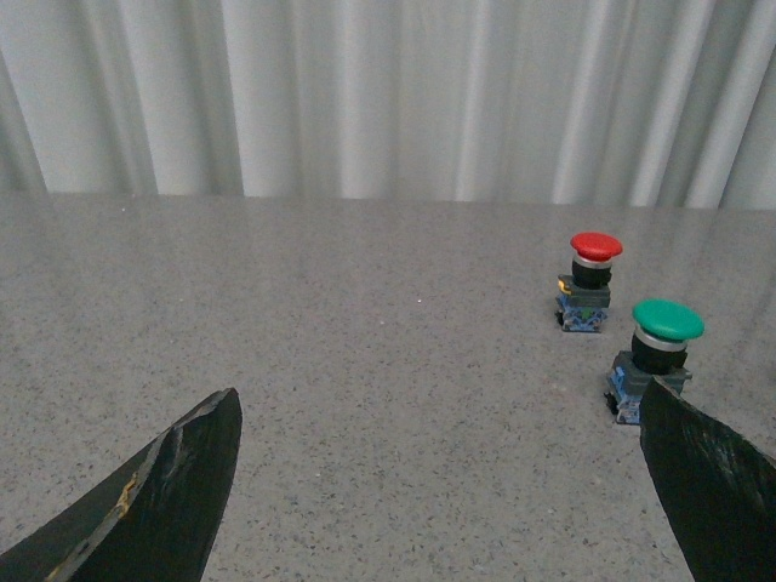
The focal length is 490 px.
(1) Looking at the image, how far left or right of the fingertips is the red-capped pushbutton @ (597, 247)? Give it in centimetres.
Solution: 15.0 cm to the right.
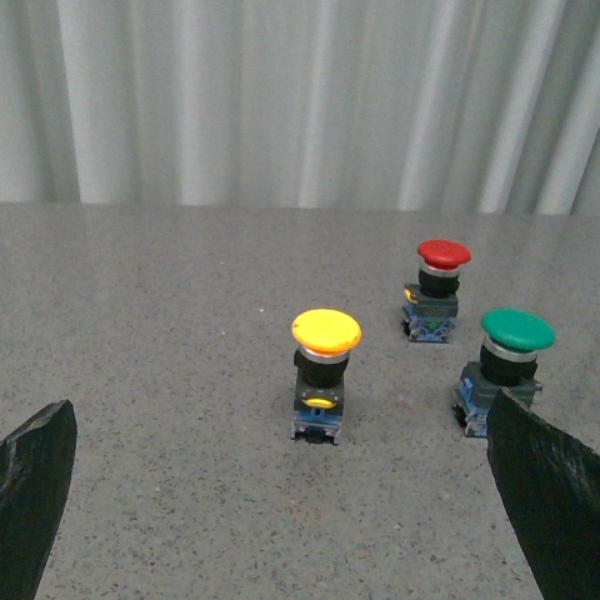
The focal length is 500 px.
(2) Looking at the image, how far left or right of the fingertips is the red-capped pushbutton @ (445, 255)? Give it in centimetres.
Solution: 15.3 cm to the right.
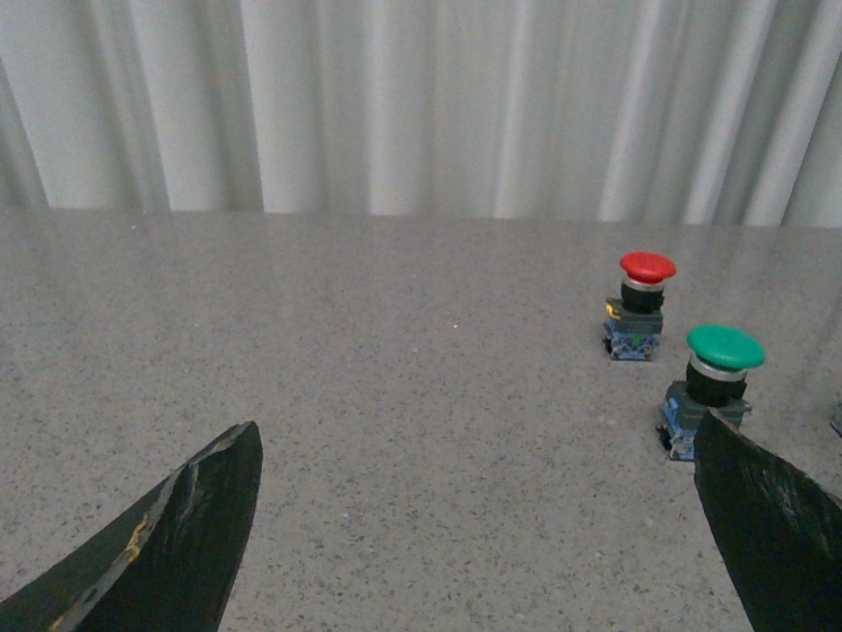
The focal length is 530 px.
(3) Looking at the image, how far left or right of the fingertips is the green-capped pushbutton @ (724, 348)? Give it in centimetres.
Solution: 15.3 cm to the right.
